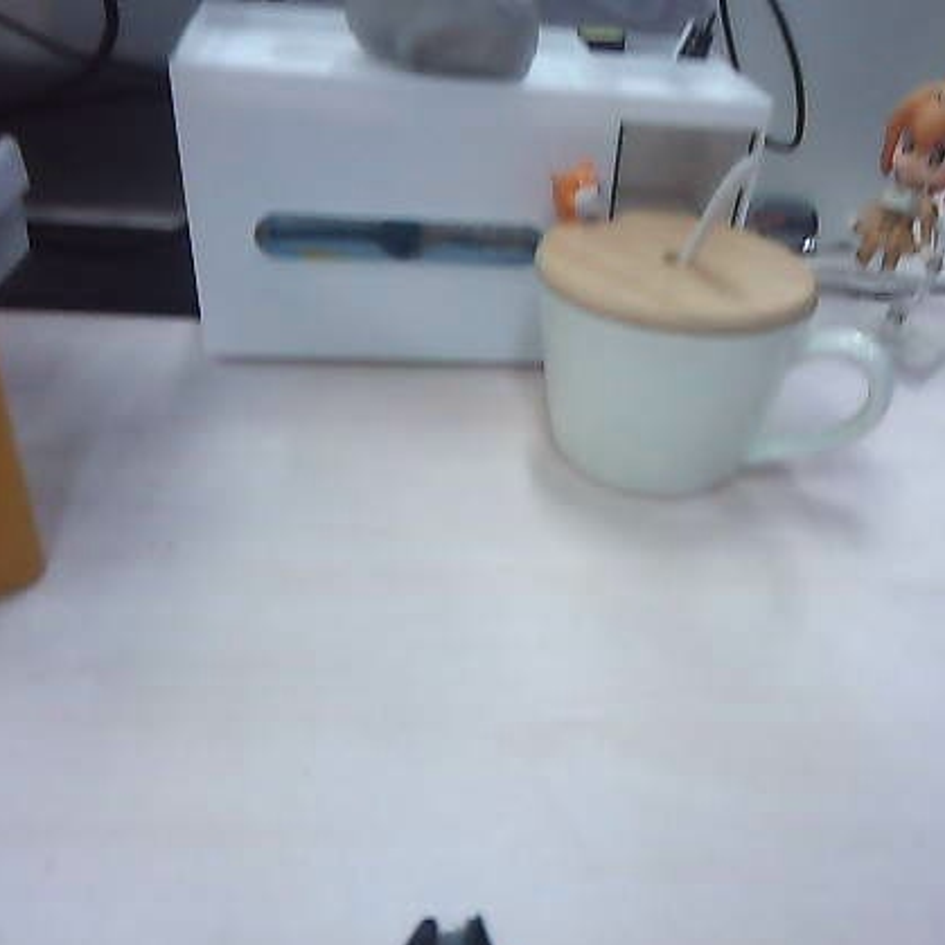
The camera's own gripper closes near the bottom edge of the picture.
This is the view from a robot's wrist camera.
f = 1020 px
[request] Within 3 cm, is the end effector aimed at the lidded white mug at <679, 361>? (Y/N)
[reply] N
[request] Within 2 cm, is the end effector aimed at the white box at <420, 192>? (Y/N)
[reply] N
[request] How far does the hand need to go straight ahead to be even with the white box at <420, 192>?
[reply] Around 0.36 m forward.
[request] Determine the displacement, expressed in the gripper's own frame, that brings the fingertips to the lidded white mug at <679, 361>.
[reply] The gripper should go 0.05 m right, 0.05 m down and 0.26 m forward.
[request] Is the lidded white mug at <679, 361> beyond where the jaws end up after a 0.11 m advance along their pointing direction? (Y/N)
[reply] Y
